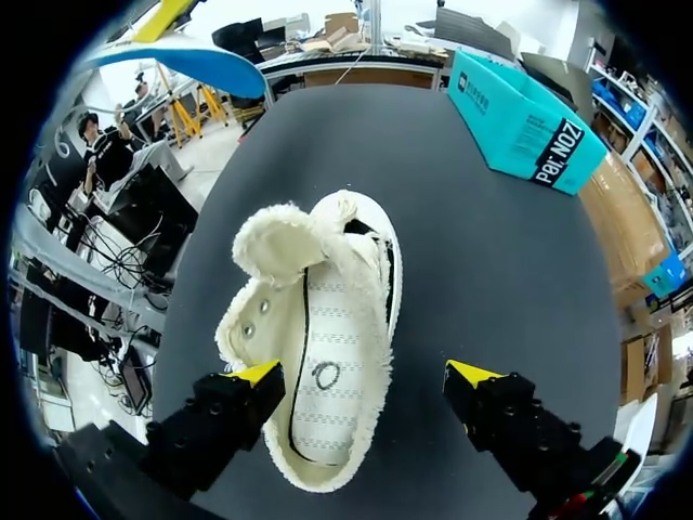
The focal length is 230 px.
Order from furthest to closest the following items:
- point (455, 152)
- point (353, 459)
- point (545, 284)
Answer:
point (455, 152) > point (545, 284) > point (353, 459)

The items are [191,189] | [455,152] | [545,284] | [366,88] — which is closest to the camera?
[545,284]

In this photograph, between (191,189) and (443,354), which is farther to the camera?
(191,189)

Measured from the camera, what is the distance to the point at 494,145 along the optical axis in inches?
10.65

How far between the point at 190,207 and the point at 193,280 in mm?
1266

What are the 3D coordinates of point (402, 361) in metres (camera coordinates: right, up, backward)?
(0.038, -0.078, -0.195)

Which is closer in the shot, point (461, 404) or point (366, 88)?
point (461, 404)

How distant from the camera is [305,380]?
17.5cm

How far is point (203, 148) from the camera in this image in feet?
5.856

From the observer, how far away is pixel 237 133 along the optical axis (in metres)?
1.817

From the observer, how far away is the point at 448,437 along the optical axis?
0.535ft

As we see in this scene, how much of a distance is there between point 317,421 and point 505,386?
0.153 meters

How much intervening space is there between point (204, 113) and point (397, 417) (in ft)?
12.266

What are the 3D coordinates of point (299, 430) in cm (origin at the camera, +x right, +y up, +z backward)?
(-5.2, -13.1, -15.6)

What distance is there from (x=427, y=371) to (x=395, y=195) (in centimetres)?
20.5

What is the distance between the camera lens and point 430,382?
18.6 centimetres

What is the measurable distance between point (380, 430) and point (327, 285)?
0.143 meters

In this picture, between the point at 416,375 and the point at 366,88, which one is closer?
the point at 416,375

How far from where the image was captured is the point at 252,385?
81 millimetres

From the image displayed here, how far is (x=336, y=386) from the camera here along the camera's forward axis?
17.3 centimetres

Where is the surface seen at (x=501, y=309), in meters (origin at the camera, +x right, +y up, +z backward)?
(0.153, -0.036, -0.211)

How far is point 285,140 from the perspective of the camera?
0.332 meters

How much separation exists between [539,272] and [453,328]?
0.153 metres
